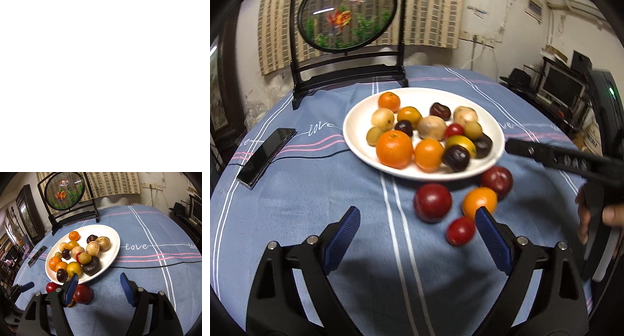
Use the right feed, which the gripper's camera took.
Q: Now determine: the white plate at (355, 134) or the big red plum at (432, 203), which is farther from the camera?
A: the white plate
Q: From this vantage point, how far off is the black stand at (347, 72)? A rough figure will do. Spell it out.
A: forty centimetres
Q: The small red tomato at (460, 230) is how far from the camera? A rough figure will do. Spell it out.
A: thirteen centimetres
Q: Would the big red plum at (432, 203) make it through a 5 centimetres-wide passage?
A: yes
